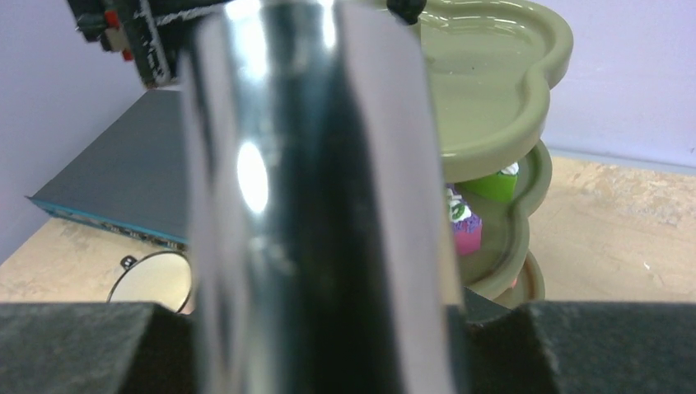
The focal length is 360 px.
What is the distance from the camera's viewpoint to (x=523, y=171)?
30.3 cm

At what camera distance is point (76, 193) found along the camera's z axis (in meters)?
0.544

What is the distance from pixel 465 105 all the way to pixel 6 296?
2.109ft

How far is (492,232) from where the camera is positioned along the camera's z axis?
0.266m

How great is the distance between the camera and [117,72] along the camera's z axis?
2.268ft

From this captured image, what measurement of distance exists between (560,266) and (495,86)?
0.866ft

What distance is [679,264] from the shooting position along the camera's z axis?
0.355m

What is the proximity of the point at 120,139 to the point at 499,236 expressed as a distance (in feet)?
2.048

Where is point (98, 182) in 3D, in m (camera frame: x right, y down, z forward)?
(-0.383, -0.022, 0.552)

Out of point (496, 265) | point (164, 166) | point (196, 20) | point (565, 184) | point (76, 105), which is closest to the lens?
point (196, 20)

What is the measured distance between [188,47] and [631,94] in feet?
1.611

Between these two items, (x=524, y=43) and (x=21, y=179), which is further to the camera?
(x=21, y=179)

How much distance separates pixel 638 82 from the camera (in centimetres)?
40.5

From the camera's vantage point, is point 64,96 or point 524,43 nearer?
point 524,43

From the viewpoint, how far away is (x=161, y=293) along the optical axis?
0.355 meters

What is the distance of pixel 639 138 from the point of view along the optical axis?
45.0cm

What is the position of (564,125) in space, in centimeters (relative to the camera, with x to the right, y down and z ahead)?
(29.4, -9.7, 47.8)

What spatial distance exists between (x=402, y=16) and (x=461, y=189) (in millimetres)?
144

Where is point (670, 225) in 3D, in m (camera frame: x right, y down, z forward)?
(0.356, 0.031, 0.384)

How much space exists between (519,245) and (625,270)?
0.199m

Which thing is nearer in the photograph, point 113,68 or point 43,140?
point 43,140

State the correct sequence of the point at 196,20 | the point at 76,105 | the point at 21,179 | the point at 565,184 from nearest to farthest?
the point at 196,20 < the point at 565,184 < the point at 21,179 < the point at 76,105

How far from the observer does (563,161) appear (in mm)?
465
